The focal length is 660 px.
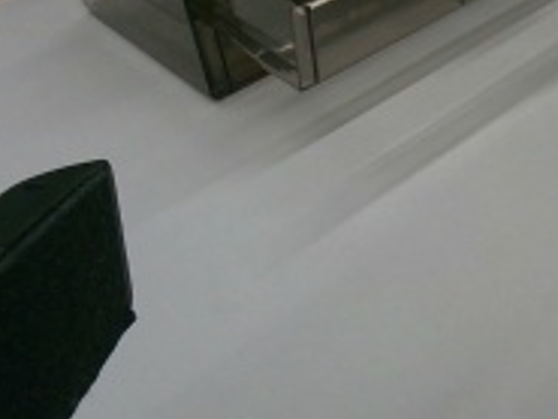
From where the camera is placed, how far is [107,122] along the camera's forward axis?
11.52 inches

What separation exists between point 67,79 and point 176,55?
61 mm

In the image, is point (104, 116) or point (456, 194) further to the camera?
point (104, 116)

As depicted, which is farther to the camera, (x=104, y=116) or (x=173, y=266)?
(x=104, y=116)

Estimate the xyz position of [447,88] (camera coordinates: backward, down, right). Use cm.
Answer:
(-26.7, -5.1, 7.1)

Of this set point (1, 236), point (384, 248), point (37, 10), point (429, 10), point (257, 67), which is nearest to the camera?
point (1, 236)

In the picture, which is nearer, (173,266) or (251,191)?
(173,266)

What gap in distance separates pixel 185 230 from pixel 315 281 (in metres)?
0.05

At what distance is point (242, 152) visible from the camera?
259 mm

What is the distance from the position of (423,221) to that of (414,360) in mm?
55

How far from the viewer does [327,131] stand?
26.0 cm

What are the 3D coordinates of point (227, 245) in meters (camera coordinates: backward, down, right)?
(-0.222, 0.012, -0.016)

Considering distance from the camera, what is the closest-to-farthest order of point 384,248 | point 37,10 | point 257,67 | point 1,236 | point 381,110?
point 1,236 < point 384,248 < point 381,110 < point 257,67 < point 37,10

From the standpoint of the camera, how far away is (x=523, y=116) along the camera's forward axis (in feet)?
0.80

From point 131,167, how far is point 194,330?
0.296 feet

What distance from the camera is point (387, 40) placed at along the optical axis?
23.5 centimetres

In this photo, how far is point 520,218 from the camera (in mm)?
205

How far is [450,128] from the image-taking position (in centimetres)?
24.8

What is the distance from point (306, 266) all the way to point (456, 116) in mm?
94

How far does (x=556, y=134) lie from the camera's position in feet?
0.76

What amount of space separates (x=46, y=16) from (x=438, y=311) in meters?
0.30

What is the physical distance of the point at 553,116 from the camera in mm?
241

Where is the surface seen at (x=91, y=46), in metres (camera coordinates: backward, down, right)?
(-0.349, -0.082, -0.092)
